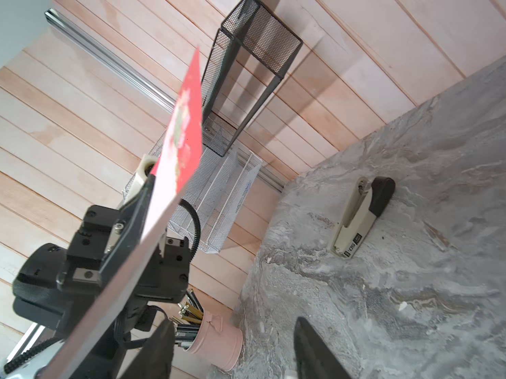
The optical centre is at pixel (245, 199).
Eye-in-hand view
Position of the stapler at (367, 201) w.r.t. the fingertips, camera axes x forward, y right, z up, in cm.
[29.5, 23.2, 4.8]
